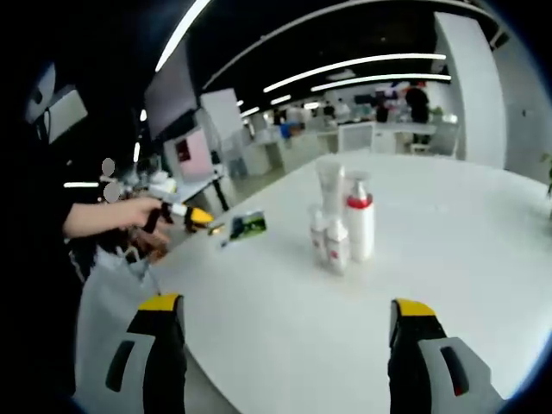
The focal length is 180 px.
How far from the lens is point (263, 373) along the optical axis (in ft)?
0.600

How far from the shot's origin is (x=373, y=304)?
238 millimetres

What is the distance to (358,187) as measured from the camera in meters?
0.266

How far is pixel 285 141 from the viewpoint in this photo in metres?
2.912

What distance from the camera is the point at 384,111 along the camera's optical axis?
11.835ft

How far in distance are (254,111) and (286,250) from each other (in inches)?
223.37

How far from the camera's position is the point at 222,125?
4.065 metres

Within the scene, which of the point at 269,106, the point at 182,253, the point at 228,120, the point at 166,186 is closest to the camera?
the point at 166,186

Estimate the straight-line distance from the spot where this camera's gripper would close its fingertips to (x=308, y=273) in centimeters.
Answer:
21.9

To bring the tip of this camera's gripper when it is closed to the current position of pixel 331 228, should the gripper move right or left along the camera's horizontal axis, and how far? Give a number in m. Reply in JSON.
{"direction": "right", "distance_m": 0.058}

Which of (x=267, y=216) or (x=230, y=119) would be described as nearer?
(x=267, y=216)

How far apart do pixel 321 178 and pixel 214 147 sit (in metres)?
4.544

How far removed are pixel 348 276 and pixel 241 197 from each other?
2927 mm

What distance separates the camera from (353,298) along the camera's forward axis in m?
0.261

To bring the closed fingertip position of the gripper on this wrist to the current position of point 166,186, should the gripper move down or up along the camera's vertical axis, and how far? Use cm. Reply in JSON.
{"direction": "up", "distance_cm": 12.6}

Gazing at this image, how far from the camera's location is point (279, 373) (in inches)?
7.10

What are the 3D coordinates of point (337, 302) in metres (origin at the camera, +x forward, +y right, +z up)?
(0.265, 0.082, -0.139)

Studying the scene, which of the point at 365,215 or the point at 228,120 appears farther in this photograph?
the point at 228,120

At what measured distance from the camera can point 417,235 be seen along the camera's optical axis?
33.2cm

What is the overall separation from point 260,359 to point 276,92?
5.888 metres

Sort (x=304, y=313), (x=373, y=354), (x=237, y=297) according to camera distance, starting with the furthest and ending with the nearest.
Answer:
(x=237, y=297) > (x=304, y=313) > (x=373, y=354)

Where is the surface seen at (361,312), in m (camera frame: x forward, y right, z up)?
(0.234, 0.113, -0.147)

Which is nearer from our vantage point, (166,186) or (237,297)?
(237,297)

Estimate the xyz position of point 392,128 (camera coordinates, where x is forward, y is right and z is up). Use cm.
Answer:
(193.9, 138.7, 115.0)

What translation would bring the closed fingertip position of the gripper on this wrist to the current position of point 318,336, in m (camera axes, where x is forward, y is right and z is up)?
(0.093, 0.034, -0.119)

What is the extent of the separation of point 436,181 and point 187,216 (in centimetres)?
80.5

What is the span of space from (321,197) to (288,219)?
15.2cm
